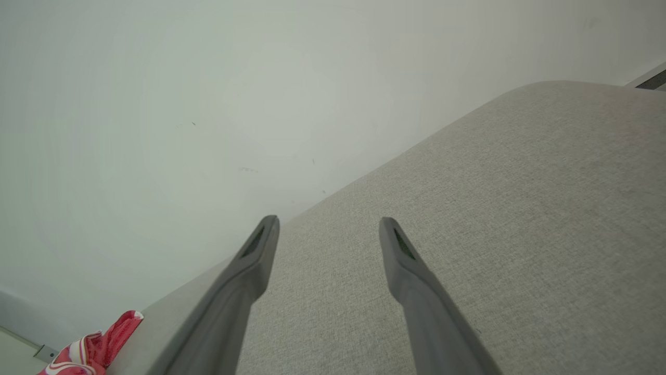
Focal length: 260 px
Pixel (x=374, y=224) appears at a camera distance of 12 inches.
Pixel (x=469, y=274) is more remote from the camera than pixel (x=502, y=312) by 1 inch.
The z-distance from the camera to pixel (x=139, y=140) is 24 inches.
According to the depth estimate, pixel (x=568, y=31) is 22 inches from the camera.
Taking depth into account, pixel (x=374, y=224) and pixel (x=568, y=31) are 28 inches apart.
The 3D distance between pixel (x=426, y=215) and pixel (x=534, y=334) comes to 5 inches.
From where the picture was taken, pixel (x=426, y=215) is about 10 inches away.
